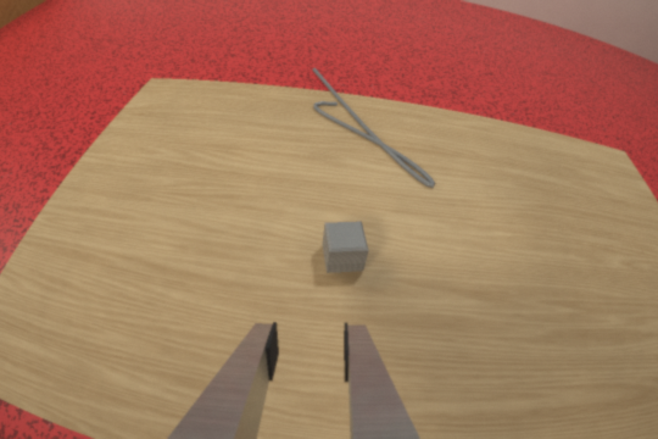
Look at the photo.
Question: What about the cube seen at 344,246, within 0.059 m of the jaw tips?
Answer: nope

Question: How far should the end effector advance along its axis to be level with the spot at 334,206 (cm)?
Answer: 13.6 cm

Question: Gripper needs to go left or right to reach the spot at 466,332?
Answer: right

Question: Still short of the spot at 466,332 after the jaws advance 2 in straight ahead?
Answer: yep

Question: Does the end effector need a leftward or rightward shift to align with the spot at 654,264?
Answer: right

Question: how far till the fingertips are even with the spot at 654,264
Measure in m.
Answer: 0.119 m

